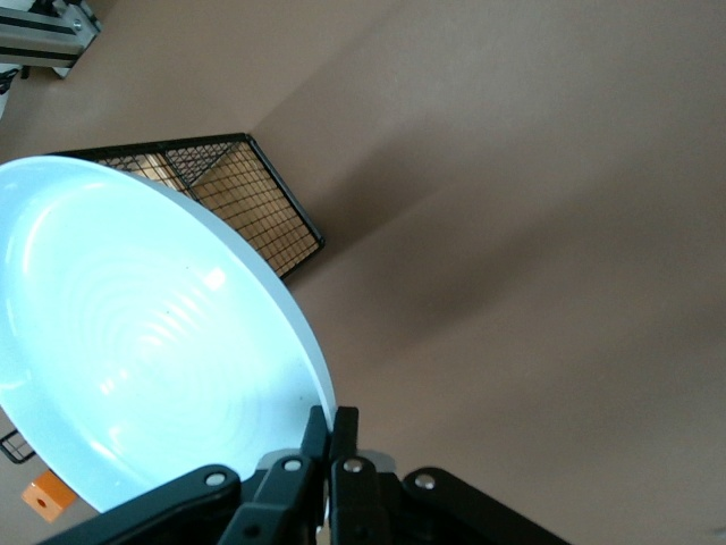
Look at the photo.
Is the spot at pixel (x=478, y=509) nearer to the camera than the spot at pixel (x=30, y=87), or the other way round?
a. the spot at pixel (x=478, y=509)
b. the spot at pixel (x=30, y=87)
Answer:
a
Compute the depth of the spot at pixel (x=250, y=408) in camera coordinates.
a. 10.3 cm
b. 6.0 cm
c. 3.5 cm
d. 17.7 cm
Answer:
d
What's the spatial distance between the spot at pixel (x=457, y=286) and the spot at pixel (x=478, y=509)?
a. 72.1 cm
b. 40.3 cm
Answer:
b
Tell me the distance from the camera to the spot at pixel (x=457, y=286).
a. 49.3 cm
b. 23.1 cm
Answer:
a
